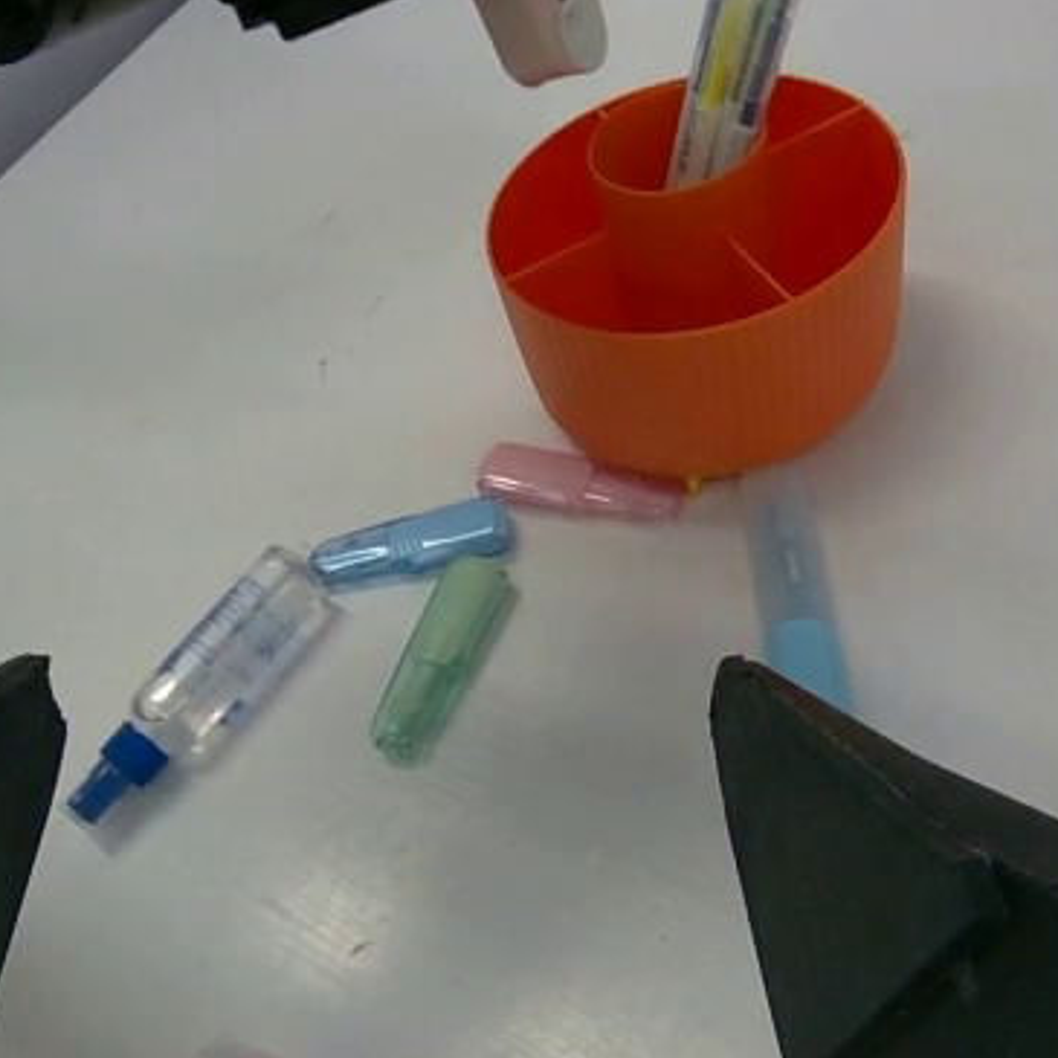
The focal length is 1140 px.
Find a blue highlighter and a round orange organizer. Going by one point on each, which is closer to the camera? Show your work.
Blue highlighter: pixel (410, 540), depth ~ 45.9 cm
Round orange organizer: pixel (705, 334), depth ~ 36.4 cm
Comparison: 36.4 < 45.9
Closer to the camera: round orange organizer
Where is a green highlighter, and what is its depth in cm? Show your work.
Pixel: (442, 656)
Edges: (391, 760), (491, 560)
Size in the image = sqrt((491 - 391)**2 + (760 - 560)**2) = 224 px
True size ~ 8.5 cm
Depth = focal length * true size / size in the image = 1140 * 8.5 / 224 = 43.3 cm
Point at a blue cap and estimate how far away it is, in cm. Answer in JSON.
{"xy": [137, 755], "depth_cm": 42.6}
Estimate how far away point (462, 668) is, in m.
0.423
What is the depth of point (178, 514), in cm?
52.8
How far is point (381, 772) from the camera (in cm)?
41.4
